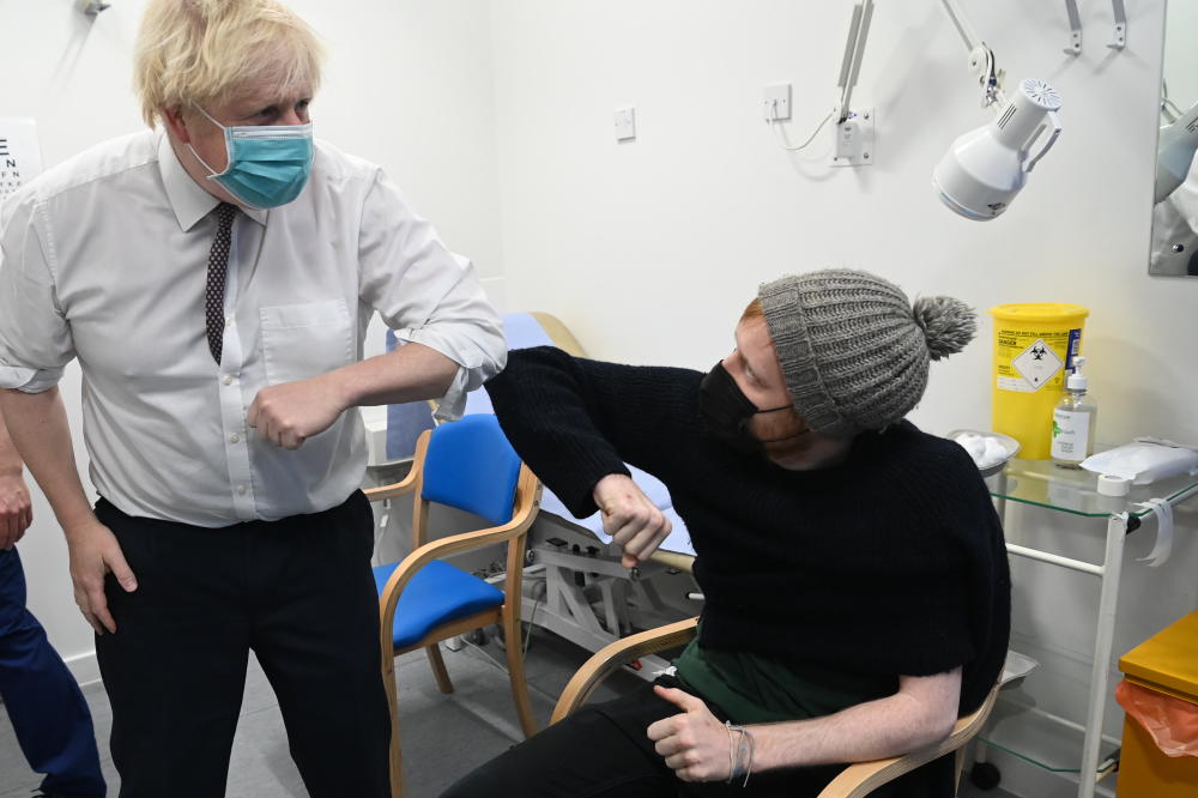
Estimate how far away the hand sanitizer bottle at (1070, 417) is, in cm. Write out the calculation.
Endpoints: (1079, 355), (1070, 466)
Physical size ≈ 20.1 cm
Size in pixels = √((1079 − 1070)² + (466 − 355)²) = 111 px
Focal length ≈ 1020 px
Distance = focal length × physical size / size in pixels = 1020 × 20.1 / 111 = 184.7 cm
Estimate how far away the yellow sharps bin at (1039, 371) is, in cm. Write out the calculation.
Endpoints: (1040, 302), (1040, 459)
Physical size ≈ 29.7 cm
Size in pixels = 459 − 302 = 157 px
Distance = focal length × physical size / size in pixels = 1020 × 29.7 / 157 = 193.0 cm
